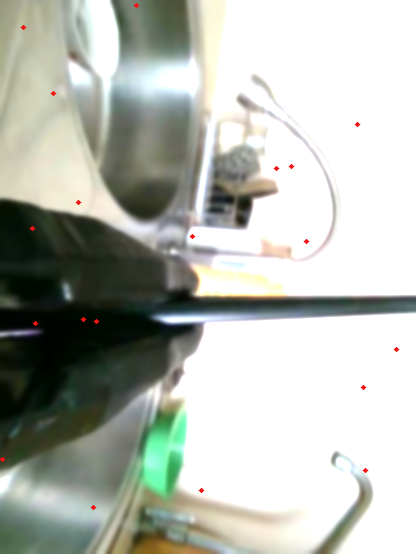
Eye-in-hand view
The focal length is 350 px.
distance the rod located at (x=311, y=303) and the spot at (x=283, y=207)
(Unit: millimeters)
566 mm
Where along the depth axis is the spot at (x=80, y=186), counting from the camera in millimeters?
305 mm
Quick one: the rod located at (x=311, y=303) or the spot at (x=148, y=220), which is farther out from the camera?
the spot at (x=148, y=220)
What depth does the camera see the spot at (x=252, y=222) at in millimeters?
643 mm
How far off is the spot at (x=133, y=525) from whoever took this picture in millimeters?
515 mm
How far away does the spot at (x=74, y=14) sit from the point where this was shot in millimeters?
444 mm
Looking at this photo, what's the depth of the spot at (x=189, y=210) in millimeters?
604 mm
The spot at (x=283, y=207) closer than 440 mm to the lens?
no
